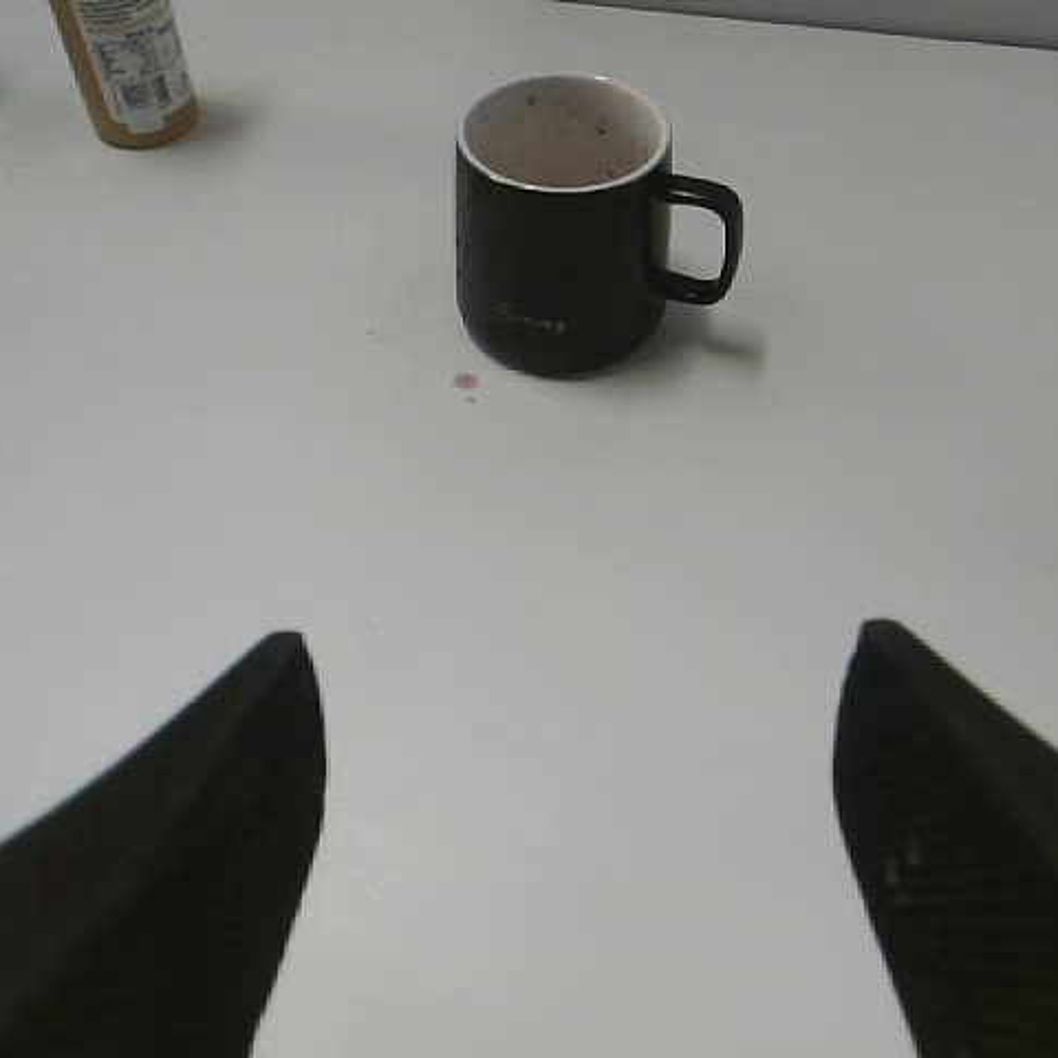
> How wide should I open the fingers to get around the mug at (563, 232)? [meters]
Something like 0.110 meters.
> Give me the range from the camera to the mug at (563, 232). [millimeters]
About 388 millimeters from the camera.
